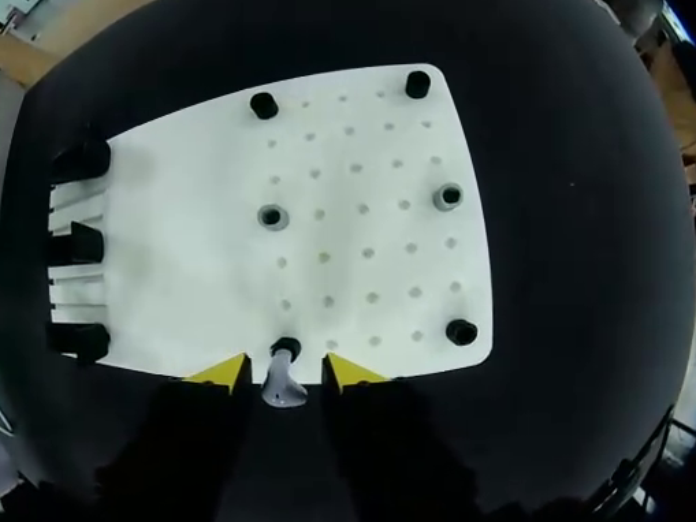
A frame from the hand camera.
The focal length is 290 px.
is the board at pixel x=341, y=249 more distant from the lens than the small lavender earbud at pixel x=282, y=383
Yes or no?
yes
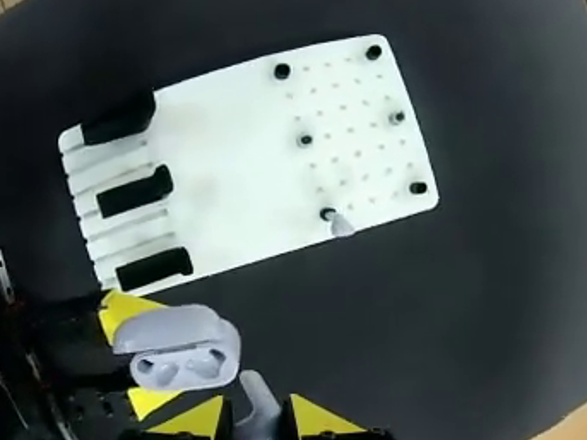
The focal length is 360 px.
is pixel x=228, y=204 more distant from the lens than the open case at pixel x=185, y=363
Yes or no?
yes
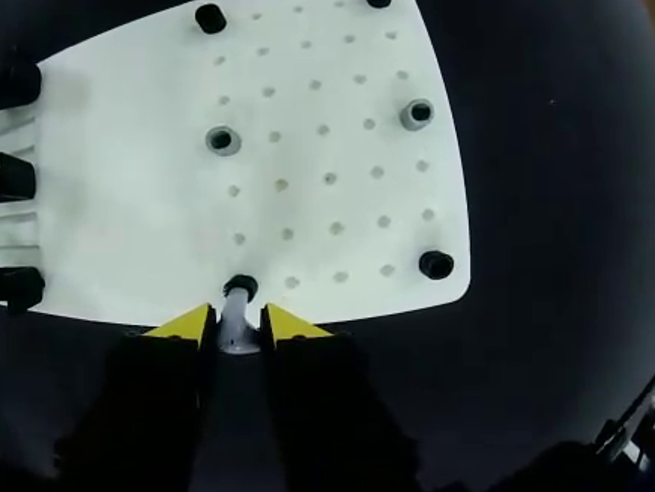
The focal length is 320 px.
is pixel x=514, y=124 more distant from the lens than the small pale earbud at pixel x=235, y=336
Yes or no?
yes
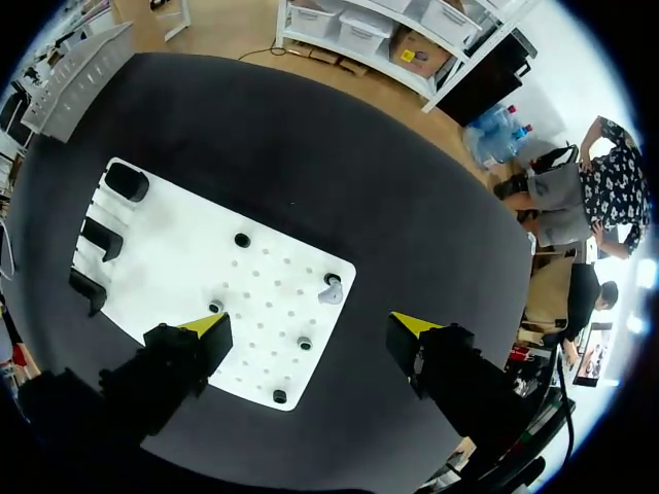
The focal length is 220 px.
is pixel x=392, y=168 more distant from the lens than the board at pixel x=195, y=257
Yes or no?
yes
